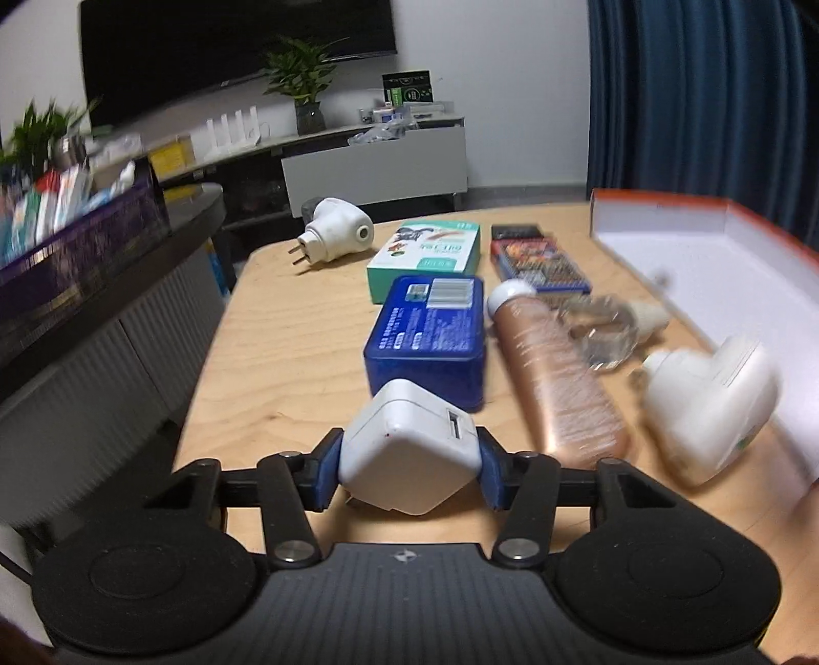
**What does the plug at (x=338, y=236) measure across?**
67 millimetres.

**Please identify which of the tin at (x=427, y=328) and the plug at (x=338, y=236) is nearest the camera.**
The tin.

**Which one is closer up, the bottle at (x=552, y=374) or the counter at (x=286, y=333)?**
The bottle.

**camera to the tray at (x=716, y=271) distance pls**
283 millimetres.

